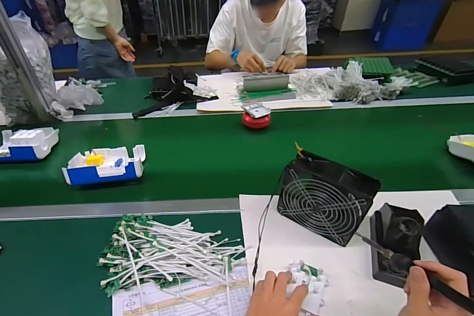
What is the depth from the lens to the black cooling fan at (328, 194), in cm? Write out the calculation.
Edges: (281, 175), (366, 214)
True span across the line of sight: about 18.4 cm
Span in pixels = sqrt((366 - 281)^2 + (214 - 175)^2) = 94 px
Focal length: about 260 px
Distance = focal length * true span / span in pixels = 260 * 18.4 / 94 = 50.9 cm
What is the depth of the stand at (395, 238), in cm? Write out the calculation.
Edges: (398, 206), (390, 284)
True span across the line of sight: about 14.8 cm
Span in pixels = sqrt((398 - 390)^2 + (284 - 206)^2) = 78 px
Distance = focal length * true span / span in pixels = 260 * 14.8 / 78 = 49.3 cm
